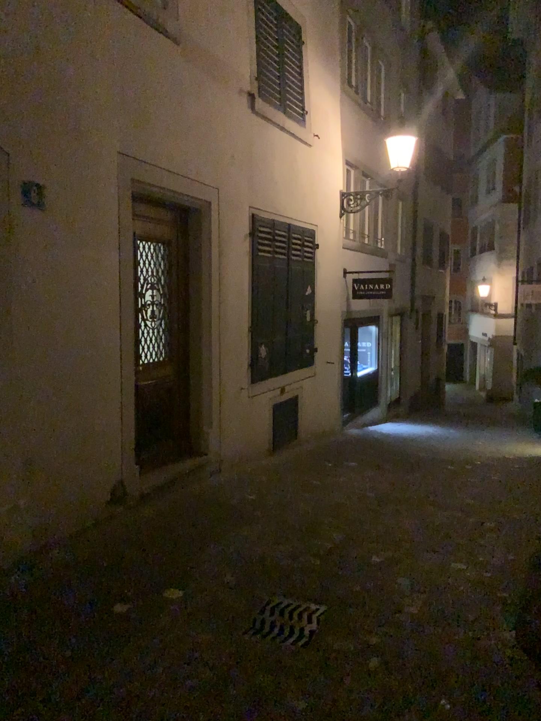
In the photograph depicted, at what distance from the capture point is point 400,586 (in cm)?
367

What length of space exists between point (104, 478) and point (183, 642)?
6.46 feet

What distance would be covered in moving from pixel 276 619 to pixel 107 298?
104 inches

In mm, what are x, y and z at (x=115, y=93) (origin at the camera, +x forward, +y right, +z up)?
(4562, -1172, 1978)

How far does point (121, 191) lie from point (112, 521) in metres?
2.57

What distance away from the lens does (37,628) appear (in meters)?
3.12

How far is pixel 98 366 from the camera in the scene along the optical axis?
4574 millimetres

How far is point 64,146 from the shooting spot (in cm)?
407

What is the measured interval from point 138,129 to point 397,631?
408cm

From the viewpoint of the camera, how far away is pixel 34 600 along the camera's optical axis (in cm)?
337

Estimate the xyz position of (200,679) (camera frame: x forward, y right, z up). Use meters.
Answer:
(2.72, -0.32, -1.48)

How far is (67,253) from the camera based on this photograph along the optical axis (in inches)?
163

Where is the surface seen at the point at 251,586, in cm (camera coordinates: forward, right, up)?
(371, -12, -144)

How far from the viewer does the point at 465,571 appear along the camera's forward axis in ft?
12.7

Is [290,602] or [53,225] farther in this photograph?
[53,225]

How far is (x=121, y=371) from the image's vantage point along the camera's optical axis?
485 cm

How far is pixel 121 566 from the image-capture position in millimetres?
3916

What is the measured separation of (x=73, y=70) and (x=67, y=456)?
2685mm

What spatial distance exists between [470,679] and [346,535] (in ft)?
6.15
